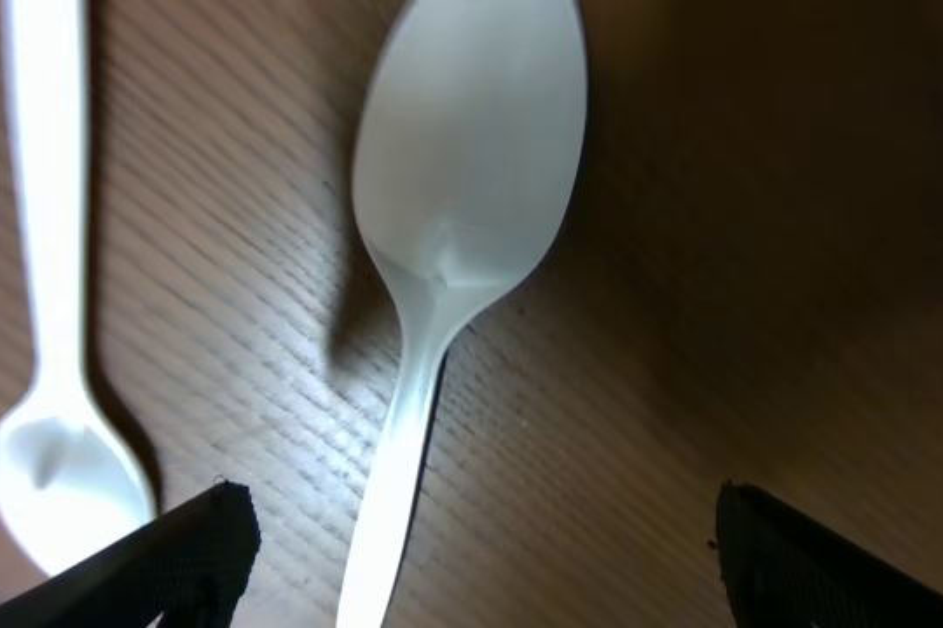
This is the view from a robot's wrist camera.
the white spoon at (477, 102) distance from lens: 3.7 inches
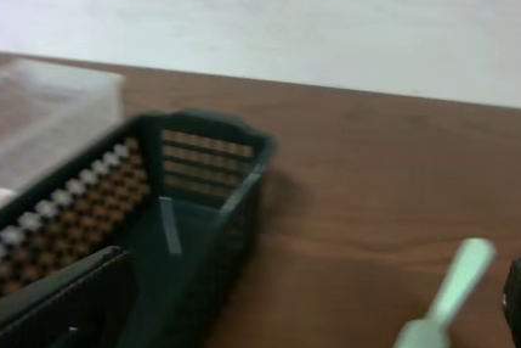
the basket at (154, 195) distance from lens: 14.1 inches
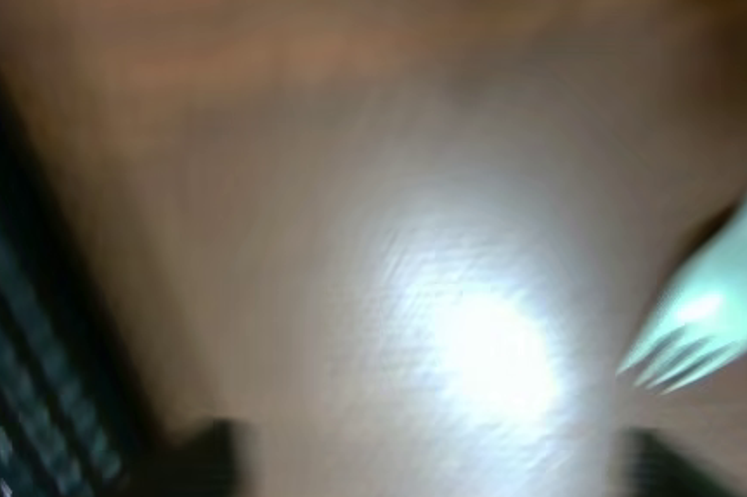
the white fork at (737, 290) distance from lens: 6.1 inches
